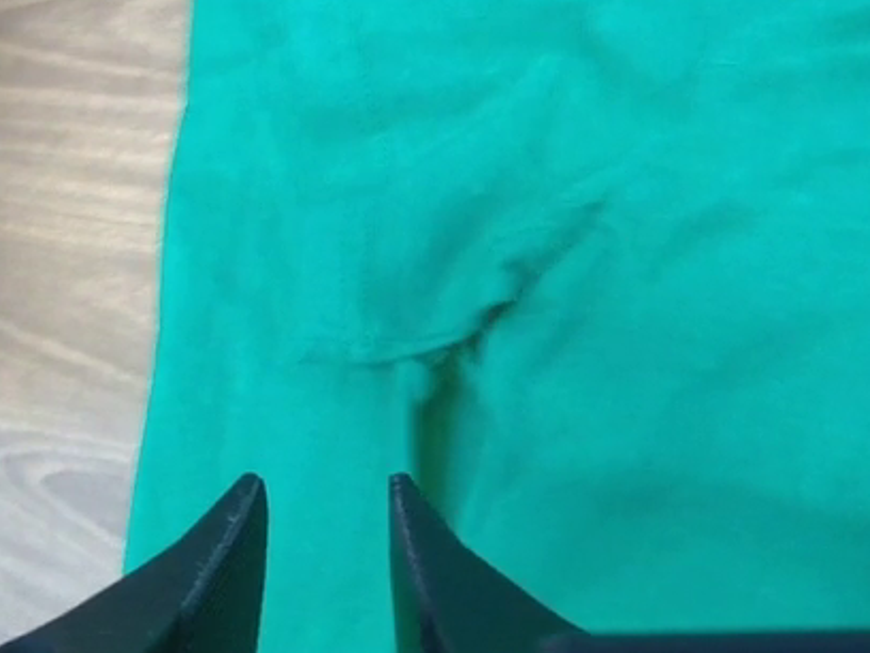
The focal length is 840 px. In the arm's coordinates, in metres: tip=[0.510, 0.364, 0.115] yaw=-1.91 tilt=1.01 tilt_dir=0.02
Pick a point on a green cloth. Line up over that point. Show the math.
Green cloth: at (600, 201)
Spot straight below the gripper: (499, 466)
Error right in the image: about 0.029 m
Error up in the image: about 0.068 m
Image right, in the arm's axes = (cos(yaw), sin(yaw)) = (cos(-1.91), sin(-1.91)) = (-0.333, -0.943)
Image up, in the arm's axes = (-sin(yaw), cos(yaw)) = (0.943, -0.333)
Move = error right * image right + error up * image up = 0.029 * (-0.333, -0.943) + 0.068 * (0.943, -0.333) = (0.054, -0.050) m
New position = tip + move = (0.510, 0.364) + (0.054, -0.050) = (0.564, 0.314) m
Distance to move = sqrt(0.054^2 + (-0.050)^2) = 0.074 m
Lined up before moving (within 0.02 m)? 0.074 >= 0.02, so no
